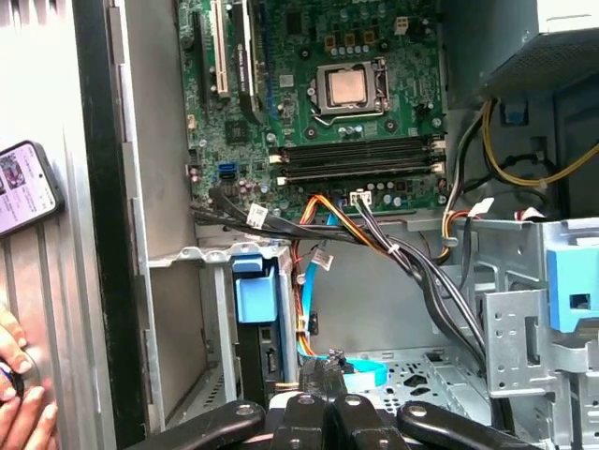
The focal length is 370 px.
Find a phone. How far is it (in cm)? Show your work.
Pixel: (23, 188)
Edge pixels: (4, 150), (34, 221)
Apparent size = sqrt((34 - 4)^2 + (221 - 150)^2) = 77 px
Actual size ≈ 7.9 cm
Distance = focal length * actual size / apparent size = 370 * 7.9 / 77 = 38.0 cm
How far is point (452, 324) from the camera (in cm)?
24.9
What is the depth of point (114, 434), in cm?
20.9
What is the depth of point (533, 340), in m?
0.209
